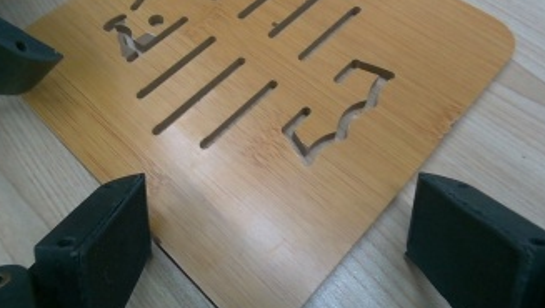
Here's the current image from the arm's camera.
What distance is there between the trivet at pixel (272, 213) and the surface at (69, 245)? Report lengths in cm. Tell me briefly. Answer: Looks like 5.9 centimeters.
Is the surface at (270, 238) more remote from the camera than the surface at (174, 57)? Answer: No.
I need to know which is nearer the camera, the surface at (102, 65) or the trivet at pixel (272, 213). Answer in a sentence. Answer: That's the trivet at pixel (272, 213).
Which is farther from the spot the photo was taken from, the surface at (187, 82) or the surface at (69, 245)? Answer in a sentence. Answer: The surface at (187, 82) lies farther out.
the depth at the surface at (192, 120)? Report lengths in cm. Tell me briefly. Answer: About 12.0 centimeters.
